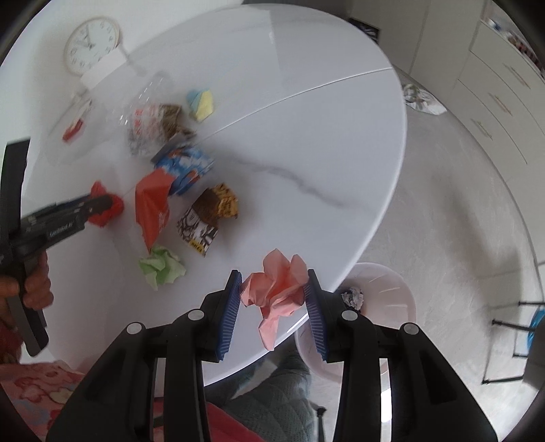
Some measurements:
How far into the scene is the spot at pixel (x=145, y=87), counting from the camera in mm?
311 millimetres
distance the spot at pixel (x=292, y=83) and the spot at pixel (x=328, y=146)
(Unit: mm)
125 millimetres
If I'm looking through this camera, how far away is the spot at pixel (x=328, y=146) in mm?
200 millimetres
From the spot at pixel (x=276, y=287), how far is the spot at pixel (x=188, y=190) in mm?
150 millimetres
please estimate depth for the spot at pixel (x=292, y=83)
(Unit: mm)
240 millimetres
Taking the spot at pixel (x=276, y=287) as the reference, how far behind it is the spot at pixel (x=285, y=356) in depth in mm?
671 millimetres
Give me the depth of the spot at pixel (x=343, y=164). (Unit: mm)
192 millimetres
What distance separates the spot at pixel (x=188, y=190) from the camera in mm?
207 millimetres
